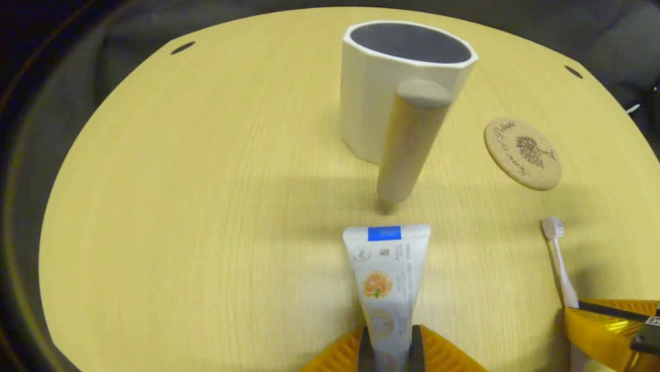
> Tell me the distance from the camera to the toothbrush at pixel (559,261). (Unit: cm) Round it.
13
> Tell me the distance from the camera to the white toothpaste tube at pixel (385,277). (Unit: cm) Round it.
10
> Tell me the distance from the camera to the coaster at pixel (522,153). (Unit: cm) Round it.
19
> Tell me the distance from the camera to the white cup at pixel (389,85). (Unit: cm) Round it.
13
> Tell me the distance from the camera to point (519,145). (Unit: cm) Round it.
20
